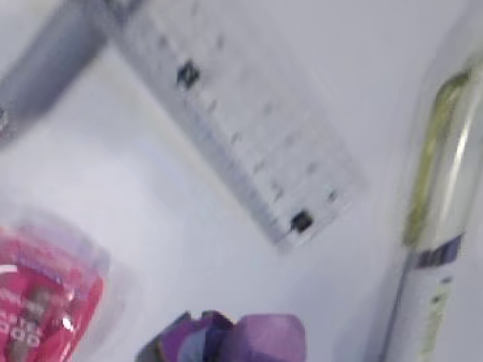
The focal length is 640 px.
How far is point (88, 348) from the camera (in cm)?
19.9
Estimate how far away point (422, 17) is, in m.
0.164
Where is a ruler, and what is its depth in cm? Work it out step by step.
Pixel: (179, 29)
Edge pixels: (174, 117), (268, 41)
Size in pixels = √((268 - 174)² + (117 - 41)²) = 121 px
Physical size ≈ 3.1 cm
Depth = focal length · physical size / size in pixels = 640 · 3.1 / 121 = 16.4 cm
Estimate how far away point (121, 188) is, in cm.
18.4
